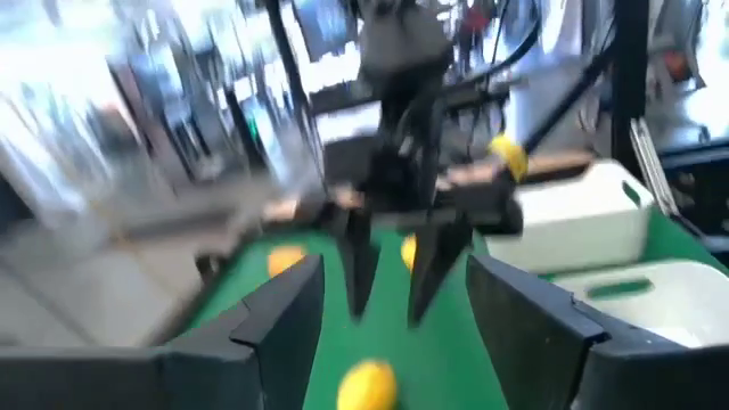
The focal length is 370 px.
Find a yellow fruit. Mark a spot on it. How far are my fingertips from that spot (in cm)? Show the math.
Where the fingertips would meet: pixel (401, 273), depth ≈ 11.0 cm
Yellow fruit: pixel (368, 387), depth ≈ 34.6 cm
Ahead = object depth - fingertip depth = 34.6 - 11.0 = 23.6 cm
Right of the fingertips ≈ -0.9 cm
Down from the fingertips ≈ 14.9 cm
Straight-line distance = √(ahead² + right² + down²) = √(23.6² + (-0.9)² + 14.9²) = 27.9 cm
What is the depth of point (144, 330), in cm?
207.2
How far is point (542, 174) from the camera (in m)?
0.68
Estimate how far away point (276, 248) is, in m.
0.72
